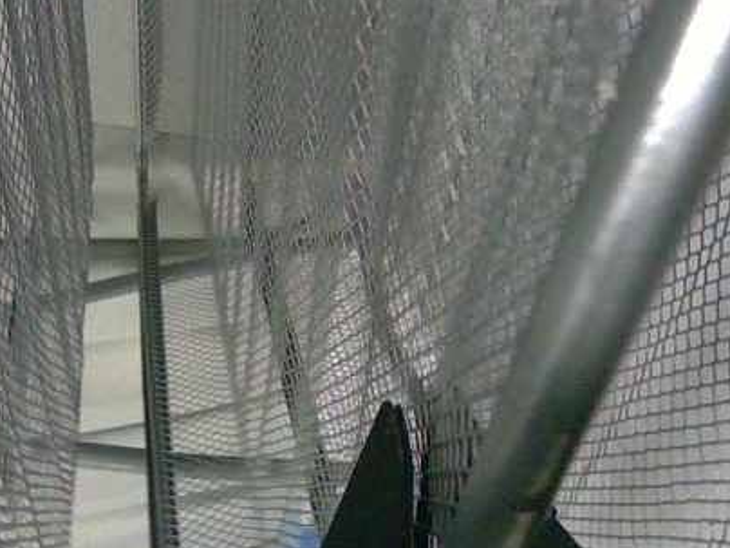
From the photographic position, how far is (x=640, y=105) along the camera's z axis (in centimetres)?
11.4

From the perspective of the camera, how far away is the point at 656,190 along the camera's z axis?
11.2 cm

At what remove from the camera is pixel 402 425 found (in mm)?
88

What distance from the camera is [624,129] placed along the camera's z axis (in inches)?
4.50

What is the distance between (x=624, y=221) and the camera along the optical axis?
0.362 feet

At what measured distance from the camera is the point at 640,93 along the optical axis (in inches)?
4.50

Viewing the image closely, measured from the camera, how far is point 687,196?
114mm
